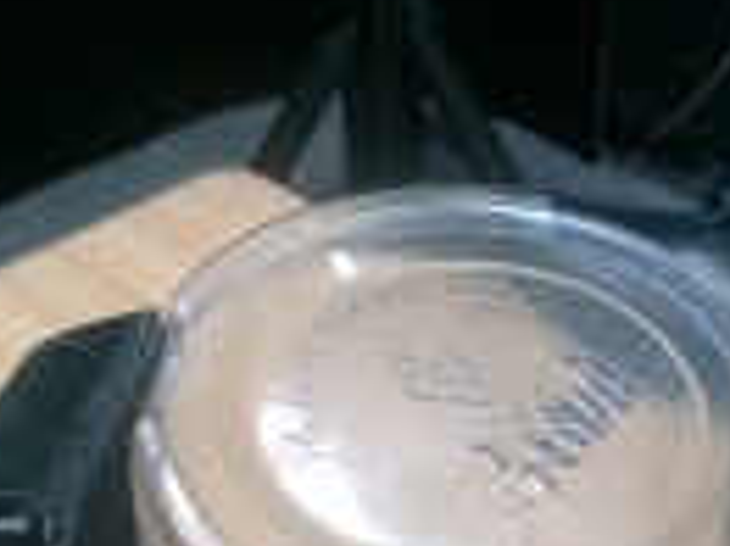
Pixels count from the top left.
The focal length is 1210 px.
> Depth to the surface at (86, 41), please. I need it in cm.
Estimated at 138.7 cm.
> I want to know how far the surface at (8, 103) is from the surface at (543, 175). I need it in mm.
About 776 mm.
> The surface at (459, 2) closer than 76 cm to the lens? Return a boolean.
False
